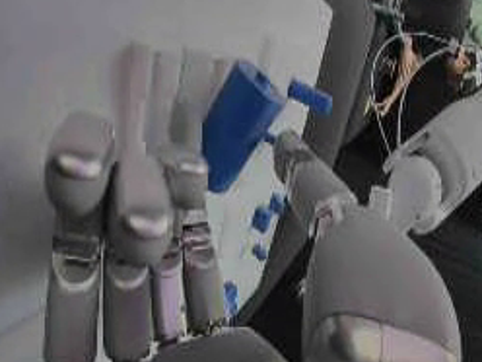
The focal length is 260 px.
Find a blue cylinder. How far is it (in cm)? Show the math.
Position in the image: (247, 102)
Opposite edges: (208, 115), (258, 141)
Apparent size = √((258 - 208)² + (141 - 115)²) = 56 px
Actual size ≈ 3.3 cm
Depth = focal length · actual size / apparent size = 260 · 3.3 / 56 = 15.3 cm
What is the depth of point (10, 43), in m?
0.07
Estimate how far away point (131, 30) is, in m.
0.10
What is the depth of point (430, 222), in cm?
30.9
